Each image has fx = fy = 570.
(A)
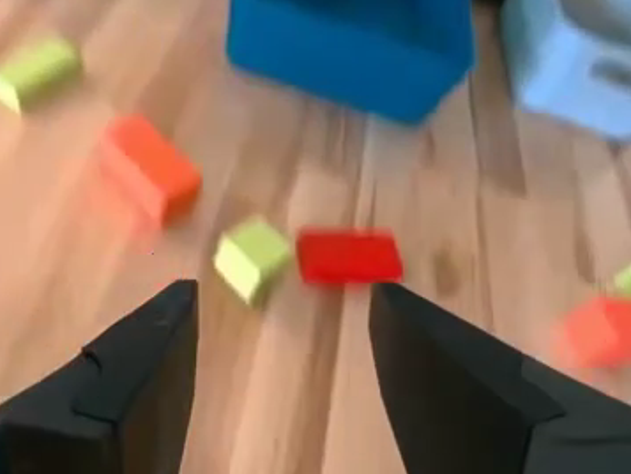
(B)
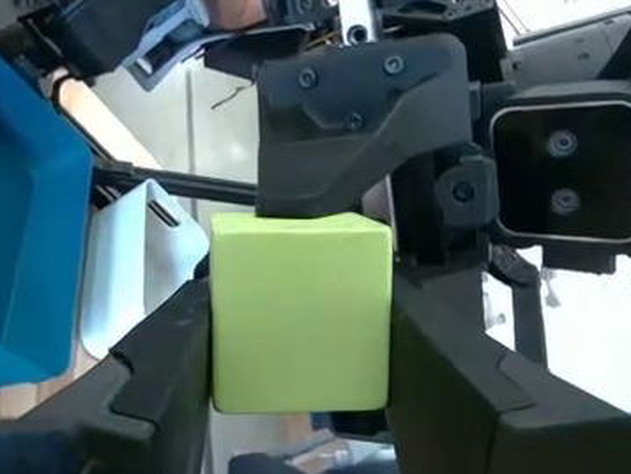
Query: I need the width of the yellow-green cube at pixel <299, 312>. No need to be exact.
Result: Around 3 centimeters, I'd say.
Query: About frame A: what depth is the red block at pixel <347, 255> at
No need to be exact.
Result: 34 centimeters, roughly.
